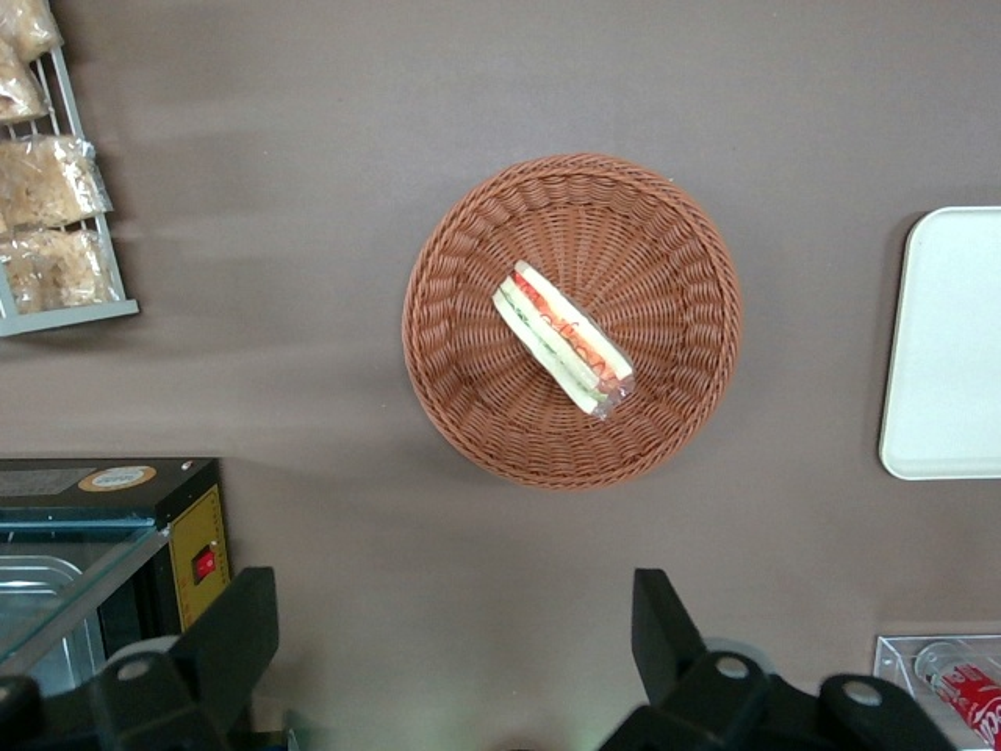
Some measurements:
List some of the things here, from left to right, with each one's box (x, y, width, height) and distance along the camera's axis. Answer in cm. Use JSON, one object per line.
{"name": "plastic bagged food", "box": [0, 136, 111, 92], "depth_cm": 50.6}
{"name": "gray wire rack", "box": [0, 47, 139, 289], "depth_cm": 51.7}
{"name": "plastic bagged food", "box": [0, 230, 119, 81], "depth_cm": 52.0}
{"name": "black and yellow machine", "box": [0, 458, 231, 237], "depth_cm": 45.1}
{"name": "round wicker basket", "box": [404, 153, 337, 337], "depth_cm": 55.0}
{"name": "wrapped sandwich", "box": [493, 261, 142, 158], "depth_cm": 47.2}
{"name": "white rectangular tray", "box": [881, 207, 120, 273], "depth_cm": 60.2}
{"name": "red soda bottle", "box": [913, 641, 88, 110], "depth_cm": 63.5}

